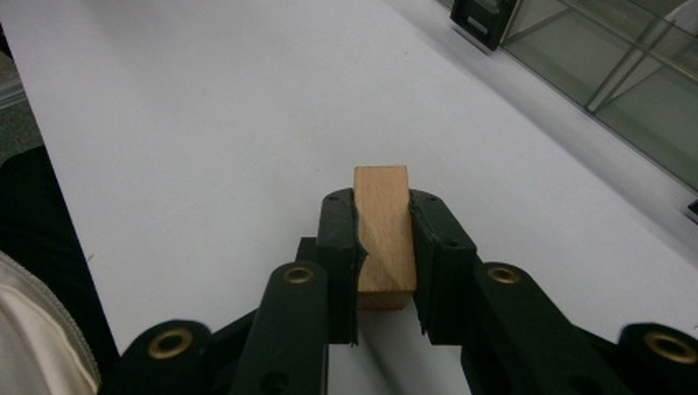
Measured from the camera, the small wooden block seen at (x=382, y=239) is 8.0 cm away.
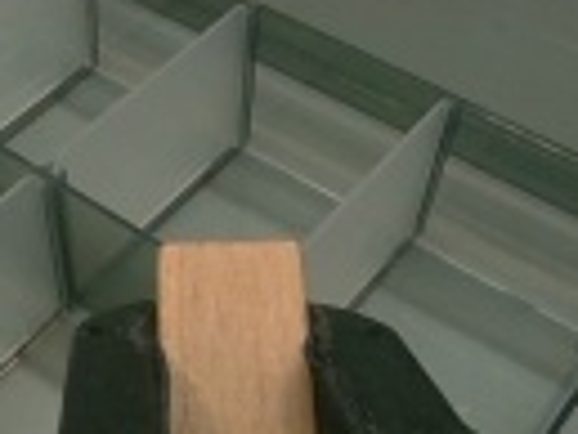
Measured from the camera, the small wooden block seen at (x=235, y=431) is 8.6 cm away.
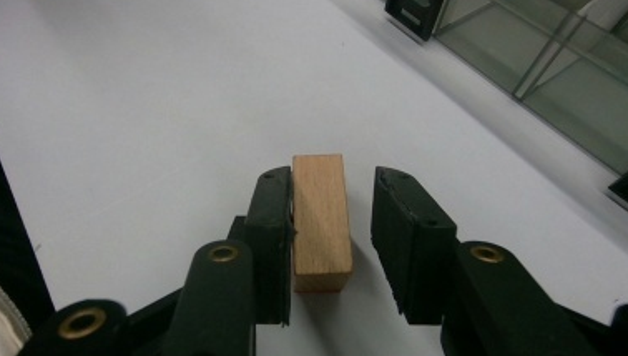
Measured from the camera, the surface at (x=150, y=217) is 12.3 cm away.
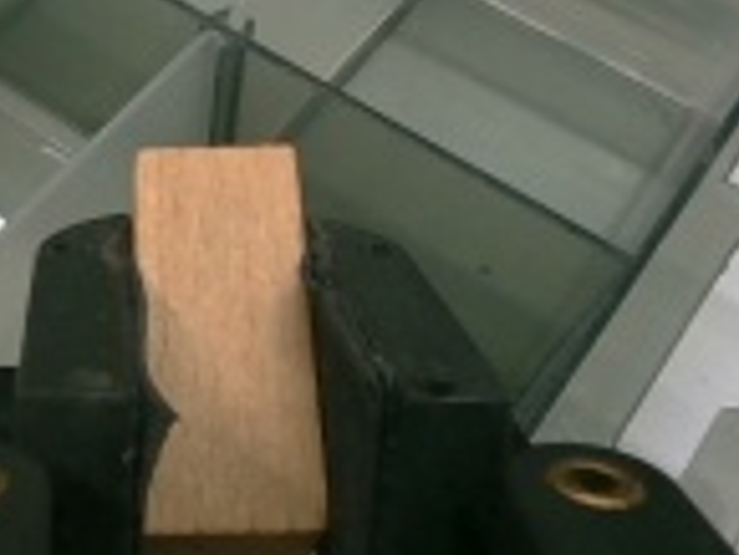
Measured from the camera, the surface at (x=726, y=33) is 18.5 cm away.
